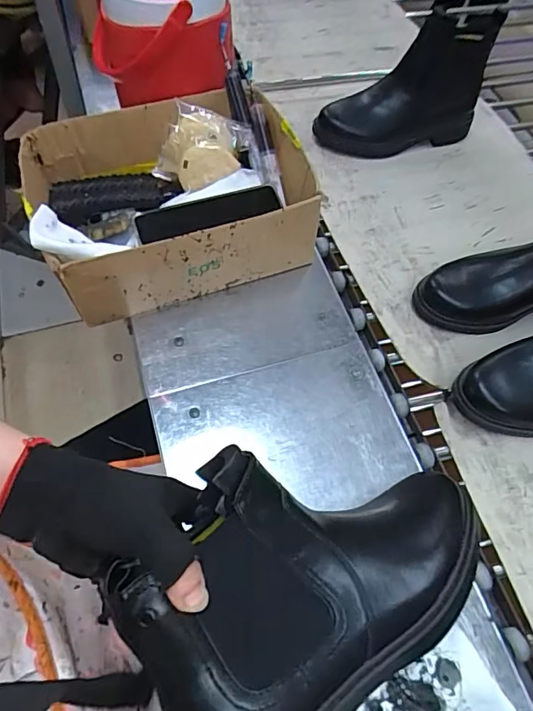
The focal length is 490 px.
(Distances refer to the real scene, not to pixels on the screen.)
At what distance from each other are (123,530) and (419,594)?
20.0 centimetres

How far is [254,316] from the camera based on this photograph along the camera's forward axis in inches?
21.45

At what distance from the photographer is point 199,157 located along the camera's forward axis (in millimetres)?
561

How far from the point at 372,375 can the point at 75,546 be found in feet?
1.084

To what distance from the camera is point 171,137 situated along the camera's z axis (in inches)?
21.72

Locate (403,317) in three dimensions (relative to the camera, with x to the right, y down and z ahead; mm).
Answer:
(163, -45, 584)

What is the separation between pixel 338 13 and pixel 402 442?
2.567ft

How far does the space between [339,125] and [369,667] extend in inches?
25.47

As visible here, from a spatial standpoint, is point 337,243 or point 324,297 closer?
point 324,297

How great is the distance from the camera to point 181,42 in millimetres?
493

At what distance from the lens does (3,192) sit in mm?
1511

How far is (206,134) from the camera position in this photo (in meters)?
0.549

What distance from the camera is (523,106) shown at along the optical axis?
789mm

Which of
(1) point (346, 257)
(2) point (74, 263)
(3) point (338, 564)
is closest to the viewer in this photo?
(3) point (338, 564)

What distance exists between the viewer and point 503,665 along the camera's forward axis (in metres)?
0.393

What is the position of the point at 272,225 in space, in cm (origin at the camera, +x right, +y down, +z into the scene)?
(0.6, -12.8, 48.1)

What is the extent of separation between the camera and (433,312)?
56.4 cm

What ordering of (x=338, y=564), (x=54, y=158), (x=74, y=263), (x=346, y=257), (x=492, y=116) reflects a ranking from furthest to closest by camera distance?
(x=492, y=116) → (x=346, y=257) → (x=54, y=158) → (x=74, y=263) → (x=338, y=564)

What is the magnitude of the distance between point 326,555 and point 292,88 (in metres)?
0.717

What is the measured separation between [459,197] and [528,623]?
20.26 inches

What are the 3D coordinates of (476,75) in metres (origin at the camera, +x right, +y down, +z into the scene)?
(0.290, -0.386, 0.674)

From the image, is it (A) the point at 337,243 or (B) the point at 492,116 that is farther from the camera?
(B) the point at 492,116

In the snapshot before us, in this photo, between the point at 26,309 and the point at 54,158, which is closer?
the point at 54,158
